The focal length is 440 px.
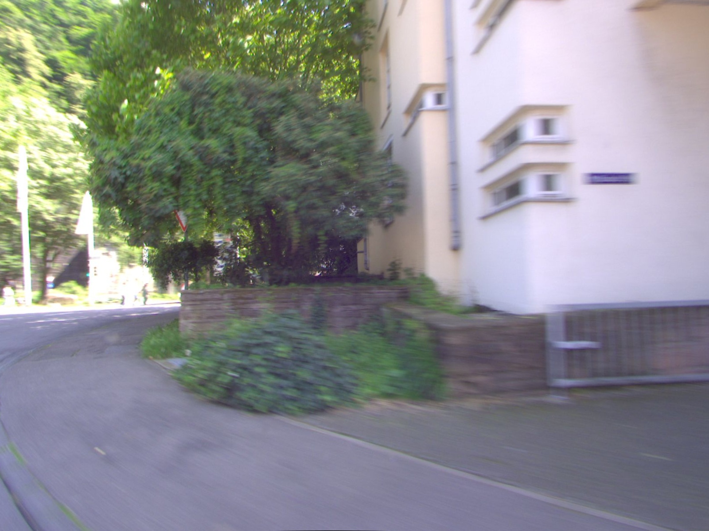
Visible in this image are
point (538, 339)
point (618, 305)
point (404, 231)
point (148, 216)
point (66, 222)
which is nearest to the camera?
point (538, 339)

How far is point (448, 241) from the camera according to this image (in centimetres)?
839

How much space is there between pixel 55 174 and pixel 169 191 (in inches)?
1526

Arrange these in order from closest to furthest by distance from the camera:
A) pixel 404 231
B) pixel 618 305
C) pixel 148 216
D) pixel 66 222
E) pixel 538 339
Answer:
1. pixel 538 339
2. pixel 618 305
3. pixel 148 216
4. pixel 404 231
5. pixel 66 222

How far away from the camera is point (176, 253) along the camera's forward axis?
981 centimetres

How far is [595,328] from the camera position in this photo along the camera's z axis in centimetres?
488

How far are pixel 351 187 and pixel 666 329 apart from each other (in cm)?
532

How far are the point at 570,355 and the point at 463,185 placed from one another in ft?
13.3

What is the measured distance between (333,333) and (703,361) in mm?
4915

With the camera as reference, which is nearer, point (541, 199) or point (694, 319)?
point (694, 319)

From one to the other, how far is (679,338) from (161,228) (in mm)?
7528

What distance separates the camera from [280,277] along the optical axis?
9365 mm

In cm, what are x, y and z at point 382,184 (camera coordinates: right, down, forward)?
(47, -133, 745)

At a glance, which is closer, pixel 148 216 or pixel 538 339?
pixel 538 339

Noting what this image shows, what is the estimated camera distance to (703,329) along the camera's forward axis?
5059mm

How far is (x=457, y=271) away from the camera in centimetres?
837

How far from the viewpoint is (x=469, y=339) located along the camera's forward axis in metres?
4.68

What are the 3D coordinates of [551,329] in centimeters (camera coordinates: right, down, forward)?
(213, 68, 484)

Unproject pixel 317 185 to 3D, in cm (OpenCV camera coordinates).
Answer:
(-61, -124, 698)

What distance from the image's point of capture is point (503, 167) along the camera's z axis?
21.6 ft

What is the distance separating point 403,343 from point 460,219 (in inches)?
115

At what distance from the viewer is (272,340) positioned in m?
4.53
